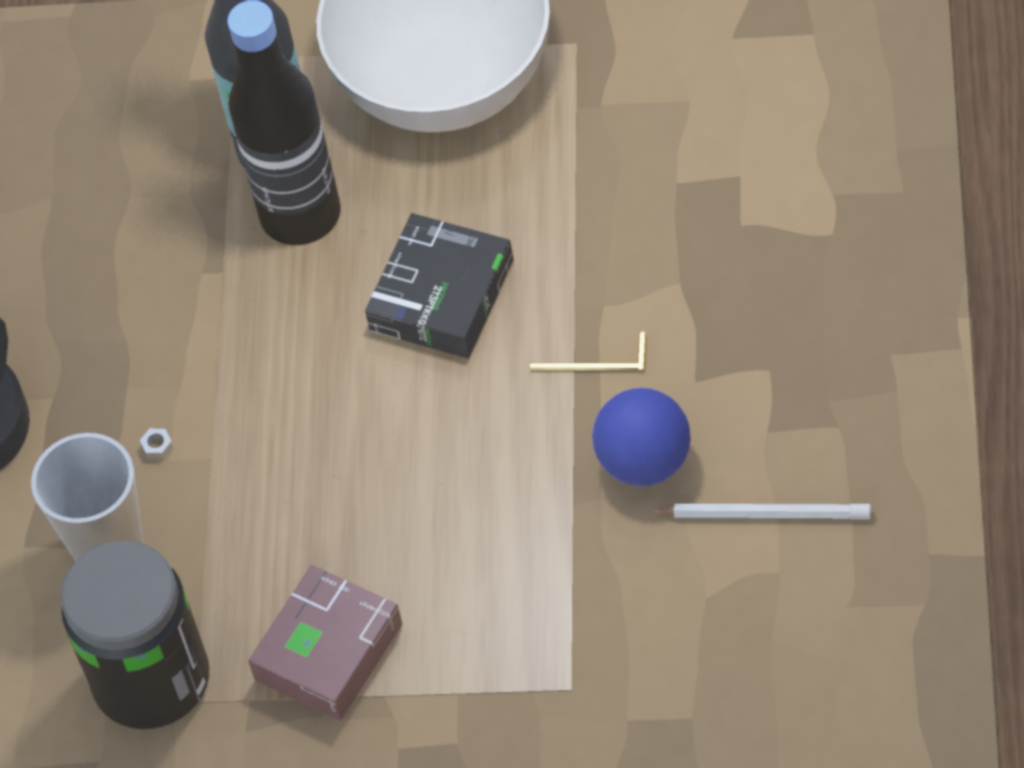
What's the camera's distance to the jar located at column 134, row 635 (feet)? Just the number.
8.5

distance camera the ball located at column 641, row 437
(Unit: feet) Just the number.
8.9

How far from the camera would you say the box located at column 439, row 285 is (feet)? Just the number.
9.3

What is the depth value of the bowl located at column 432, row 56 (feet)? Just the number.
9.7

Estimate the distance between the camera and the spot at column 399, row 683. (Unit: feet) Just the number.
8.8

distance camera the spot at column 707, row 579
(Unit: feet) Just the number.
8.9

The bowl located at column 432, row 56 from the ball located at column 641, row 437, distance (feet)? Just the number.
1.3

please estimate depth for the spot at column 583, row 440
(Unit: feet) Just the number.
9.1

